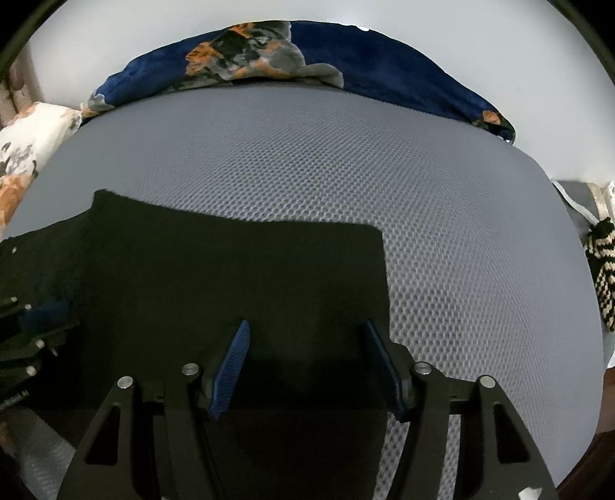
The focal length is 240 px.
Input: For my depth test, please say which of the spot at pixel (364, 236) and the spot at pixel (251, 433) is the farther object.
Output: The spot at pixel (364, 236), it's more distant.
Input: Would the spot at pixel (298, 125) be farther from the viewpoint than the spot at pixel (194, 296)? (yes/no)
Output: Yes
Input: Find the distance between the spot at pixel (296, 56) and the camera. Answer in cm.
Output: I'd say 26 centimetres.
